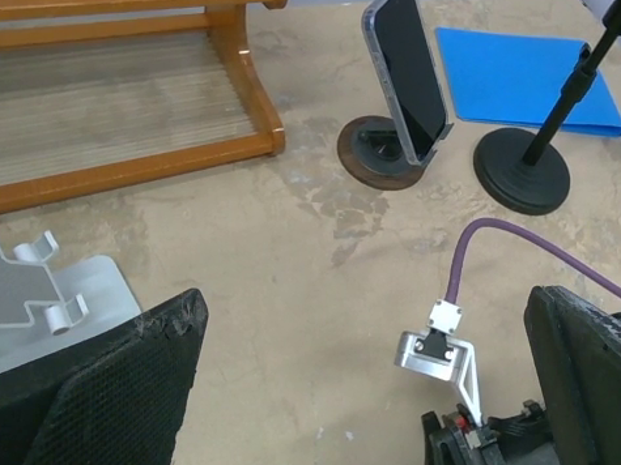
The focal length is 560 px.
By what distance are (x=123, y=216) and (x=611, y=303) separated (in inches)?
17.94

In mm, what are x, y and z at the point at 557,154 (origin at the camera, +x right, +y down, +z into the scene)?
(278, -88, 595)

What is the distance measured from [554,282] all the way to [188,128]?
0.38 m

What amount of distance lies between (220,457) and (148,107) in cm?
31.7

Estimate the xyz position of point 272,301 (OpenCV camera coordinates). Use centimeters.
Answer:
(-2.8, 5.4, 46.6)

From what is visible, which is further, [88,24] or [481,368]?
[88,24]

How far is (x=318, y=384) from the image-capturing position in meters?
0.44

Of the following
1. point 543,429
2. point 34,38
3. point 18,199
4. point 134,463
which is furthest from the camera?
point 34,38

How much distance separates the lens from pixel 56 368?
0.10 meters

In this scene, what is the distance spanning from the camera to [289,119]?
1.879ft

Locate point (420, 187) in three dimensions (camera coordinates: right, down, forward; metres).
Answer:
(0.111, -0.046, 0.555)

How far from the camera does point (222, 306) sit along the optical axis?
0.46 meters

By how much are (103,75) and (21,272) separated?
25.0cm

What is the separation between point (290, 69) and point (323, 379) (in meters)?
0.34

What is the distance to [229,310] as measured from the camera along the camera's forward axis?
45.7 centimetres

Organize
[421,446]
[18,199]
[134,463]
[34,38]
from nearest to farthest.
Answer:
[134,463]
[421,446]
[18,199]
[34,38]

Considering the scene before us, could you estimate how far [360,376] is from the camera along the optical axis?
0.45m

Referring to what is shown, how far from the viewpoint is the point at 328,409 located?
429 millimetres

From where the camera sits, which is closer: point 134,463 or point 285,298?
point 134,463

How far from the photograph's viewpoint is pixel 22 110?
0.52 m

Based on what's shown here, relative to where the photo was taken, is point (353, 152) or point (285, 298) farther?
point (353, 152)

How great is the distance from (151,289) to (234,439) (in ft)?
0.43

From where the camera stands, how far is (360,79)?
623mm
